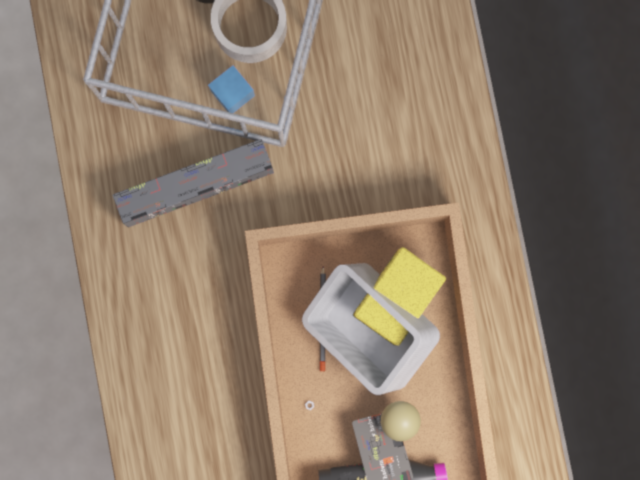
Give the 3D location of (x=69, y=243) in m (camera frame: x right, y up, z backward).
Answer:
(-0.455, -0.006, -2.569)

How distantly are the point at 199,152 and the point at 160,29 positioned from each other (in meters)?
0.166

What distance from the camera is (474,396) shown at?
169.7 centimetres

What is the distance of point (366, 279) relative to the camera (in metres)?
1.686

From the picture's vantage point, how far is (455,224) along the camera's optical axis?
1704 millimetres

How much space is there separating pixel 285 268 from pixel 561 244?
60.9 cm

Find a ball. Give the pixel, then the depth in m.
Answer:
(400, 421), 1.663 m

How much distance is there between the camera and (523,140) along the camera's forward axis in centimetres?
237.3

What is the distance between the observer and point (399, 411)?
1.667 m

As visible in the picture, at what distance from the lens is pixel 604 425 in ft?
7.035

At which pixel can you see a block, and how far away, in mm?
(231,90), 1755 mm

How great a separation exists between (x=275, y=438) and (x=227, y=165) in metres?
0.338

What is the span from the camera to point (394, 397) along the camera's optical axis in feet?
5.766

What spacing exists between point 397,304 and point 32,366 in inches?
42.35

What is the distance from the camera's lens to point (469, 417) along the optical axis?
175.5 cm

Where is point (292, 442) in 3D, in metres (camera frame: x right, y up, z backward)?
(-0.034, -0.251, -1.753)
